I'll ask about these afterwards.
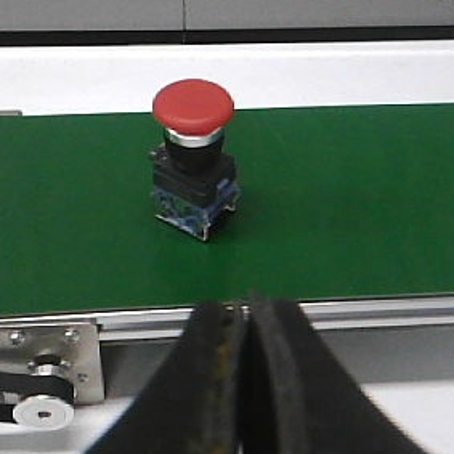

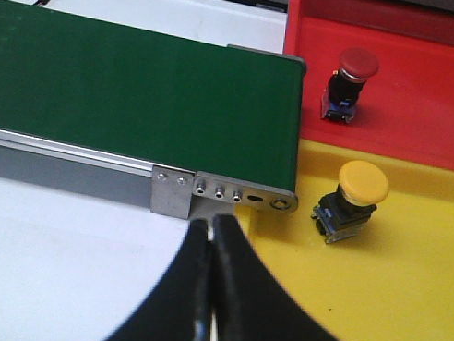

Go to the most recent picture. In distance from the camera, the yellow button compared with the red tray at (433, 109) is closer.
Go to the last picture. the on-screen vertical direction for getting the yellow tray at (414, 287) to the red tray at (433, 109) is up
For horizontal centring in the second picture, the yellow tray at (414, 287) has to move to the left.
